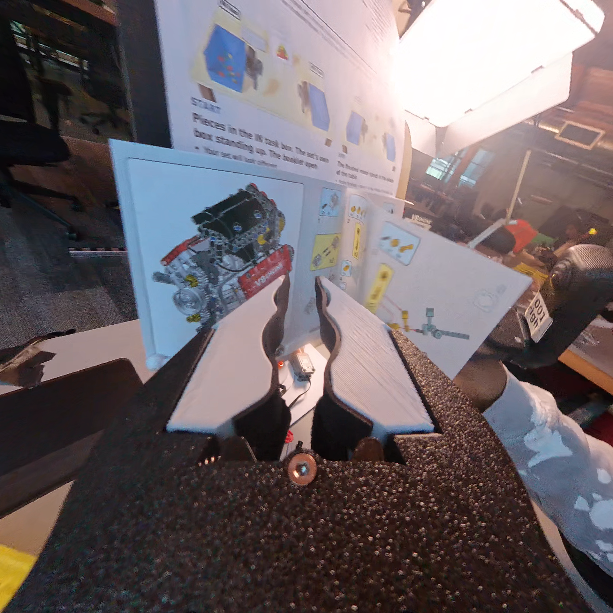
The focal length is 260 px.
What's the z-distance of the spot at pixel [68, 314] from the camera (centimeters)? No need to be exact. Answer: About 110 cm.
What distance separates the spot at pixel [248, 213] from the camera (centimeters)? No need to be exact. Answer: Around 17 cm.
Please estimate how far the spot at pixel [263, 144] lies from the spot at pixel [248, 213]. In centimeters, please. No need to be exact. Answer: roughly 5 cm
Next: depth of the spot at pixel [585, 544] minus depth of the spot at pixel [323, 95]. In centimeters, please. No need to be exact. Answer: The gap is 5 cm.
